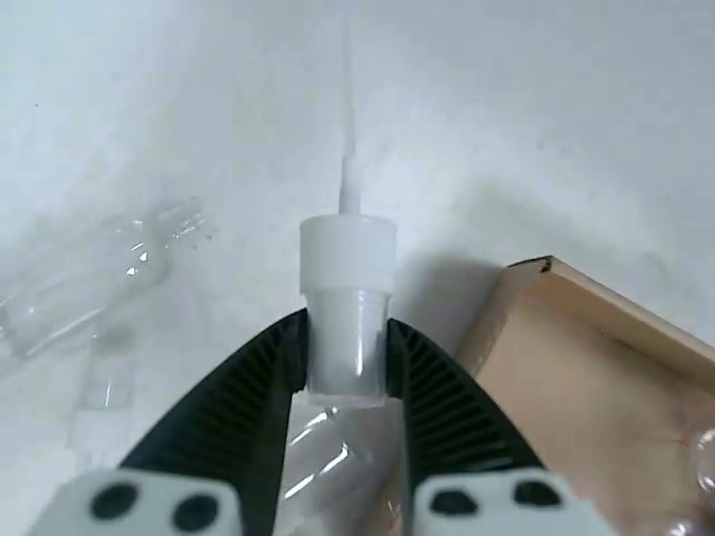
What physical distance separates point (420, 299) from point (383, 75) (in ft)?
0.337

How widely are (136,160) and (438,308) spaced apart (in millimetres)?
150

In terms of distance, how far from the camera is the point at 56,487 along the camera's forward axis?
0.219m

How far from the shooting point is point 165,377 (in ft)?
0.726

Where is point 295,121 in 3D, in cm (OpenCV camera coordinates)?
(-3.2, -6.6, 22.7)

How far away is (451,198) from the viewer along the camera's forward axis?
0.226m

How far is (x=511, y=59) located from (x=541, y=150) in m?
0.043

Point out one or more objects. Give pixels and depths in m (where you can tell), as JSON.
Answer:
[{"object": "white table", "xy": [559, 112], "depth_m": 0.228}, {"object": "cardboard box", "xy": [581, 336], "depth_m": 0.222}, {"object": "uncapped clear bottle", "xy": [107, 269]}]

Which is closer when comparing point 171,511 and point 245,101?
point 171,511

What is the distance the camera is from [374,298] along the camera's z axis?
0.136 m

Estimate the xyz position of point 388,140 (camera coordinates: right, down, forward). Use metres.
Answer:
(0.010, -0.058, 0.227)

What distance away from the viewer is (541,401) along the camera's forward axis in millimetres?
220

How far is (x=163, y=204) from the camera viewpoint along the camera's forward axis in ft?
0.737

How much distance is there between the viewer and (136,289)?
22.3 cm

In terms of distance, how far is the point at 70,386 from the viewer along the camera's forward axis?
0.725ft

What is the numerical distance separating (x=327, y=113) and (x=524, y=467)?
182 mm
